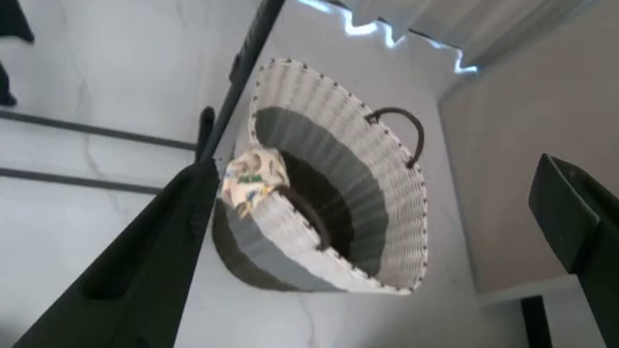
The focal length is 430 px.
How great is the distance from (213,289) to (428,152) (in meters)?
0.913

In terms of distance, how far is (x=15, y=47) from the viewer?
1.118 metres

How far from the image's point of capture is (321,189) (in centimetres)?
114.9

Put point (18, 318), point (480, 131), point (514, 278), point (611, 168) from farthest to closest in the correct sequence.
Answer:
point (480, 131)
point (514, 278)
point (611, 168)
point (18, 318)

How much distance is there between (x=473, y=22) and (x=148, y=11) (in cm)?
122.2

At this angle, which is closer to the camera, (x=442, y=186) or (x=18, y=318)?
(x=18, y=318)

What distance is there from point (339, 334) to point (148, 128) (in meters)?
0.763

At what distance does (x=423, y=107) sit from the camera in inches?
64.79

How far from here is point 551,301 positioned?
1.354 m

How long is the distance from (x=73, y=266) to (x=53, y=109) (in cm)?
39.9

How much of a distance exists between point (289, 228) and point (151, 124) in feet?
2.026

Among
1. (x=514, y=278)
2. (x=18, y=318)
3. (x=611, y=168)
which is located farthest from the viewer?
(x=514, y=278)

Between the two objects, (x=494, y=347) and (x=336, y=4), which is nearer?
(x=494, y=347)

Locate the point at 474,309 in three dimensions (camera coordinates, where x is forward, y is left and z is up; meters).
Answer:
(1.371, -0.552, -0.453)

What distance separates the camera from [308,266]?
84.3 cm

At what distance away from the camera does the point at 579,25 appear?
1240mm

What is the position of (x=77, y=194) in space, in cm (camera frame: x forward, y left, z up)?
(105.0, 54.8, -4.9)

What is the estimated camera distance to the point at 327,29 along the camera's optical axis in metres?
1.591

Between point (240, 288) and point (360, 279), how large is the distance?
45.2 centimetres

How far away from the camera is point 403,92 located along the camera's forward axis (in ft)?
5.359

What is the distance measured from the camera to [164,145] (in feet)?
3.855

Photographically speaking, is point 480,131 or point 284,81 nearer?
point 284,81

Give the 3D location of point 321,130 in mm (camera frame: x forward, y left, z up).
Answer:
(1027, -30, 105)
